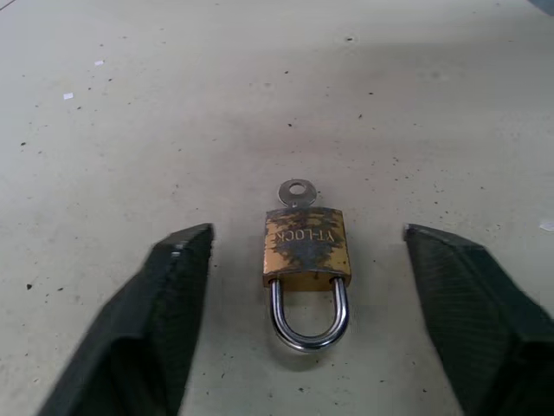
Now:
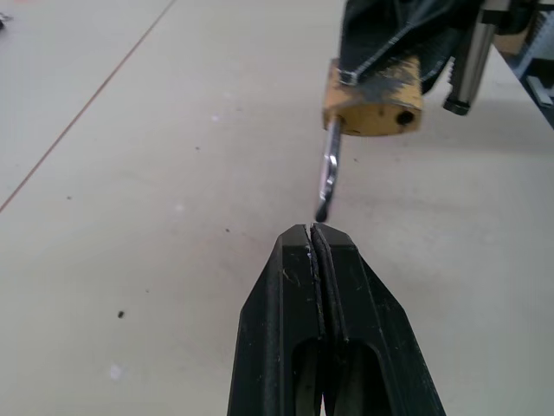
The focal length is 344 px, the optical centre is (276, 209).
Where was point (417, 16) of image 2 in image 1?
moved
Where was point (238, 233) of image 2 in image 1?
[67, 287]
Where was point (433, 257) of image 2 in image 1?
hidden
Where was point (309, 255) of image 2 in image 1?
on the gripper
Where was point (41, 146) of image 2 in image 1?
out of view
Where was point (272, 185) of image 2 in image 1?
[151, 185]
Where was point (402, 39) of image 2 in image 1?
moved
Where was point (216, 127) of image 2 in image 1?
[78, 106]
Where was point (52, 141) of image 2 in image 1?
out of view
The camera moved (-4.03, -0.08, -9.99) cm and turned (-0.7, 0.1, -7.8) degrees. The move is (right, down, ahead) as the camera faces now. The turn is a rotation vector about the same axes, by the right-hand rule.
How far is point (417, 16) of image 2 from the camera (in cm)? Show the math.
Match in image 1: it moved, so can't triangulate
Depth ≈ 10.0 cm
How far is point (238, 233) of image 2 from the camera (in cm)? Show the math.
Match in image 1: (67, 287)
Lens distortion: small
Corrected for the turn = (67, 287) rotated by (0.7, -0.1, 7.8) degrees = (58, 254)
Disparity in x = 58 − 238 = -180 px
Pixels from centre = 58 − 276 = -218 px
Depth = (focal length × move right − pixels from centre × move ahead) / disparity = (344 × (-4.03) − (-218) × (-9.99)) / (-180) = (-1386.32 − 2177.82) / (-180) = -3564.14 / (-180) = 19.8 cm
